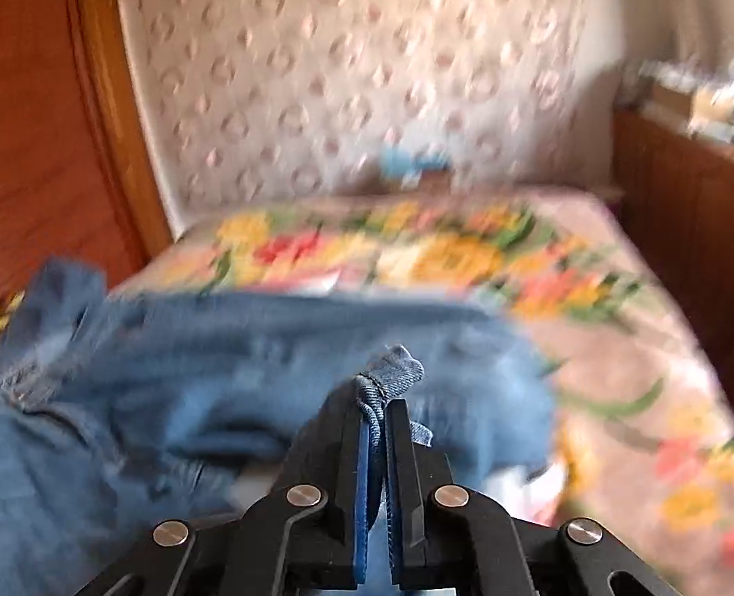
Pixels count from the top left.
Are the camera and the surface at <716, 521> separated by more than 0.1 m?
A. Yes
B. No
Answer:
A
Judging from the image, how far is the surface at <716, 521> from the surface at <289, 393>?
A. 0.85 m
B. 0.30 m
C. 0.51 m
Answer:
C
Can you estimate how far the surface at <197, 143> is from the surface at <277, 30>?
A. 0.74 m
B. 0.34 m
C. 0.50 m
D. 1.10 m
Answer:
A
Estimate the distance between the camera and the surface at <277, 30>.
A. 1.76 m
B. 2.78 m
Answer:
A
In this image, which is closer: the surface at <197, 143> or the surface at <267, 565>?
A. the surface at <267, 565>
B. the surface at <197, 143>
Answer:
A
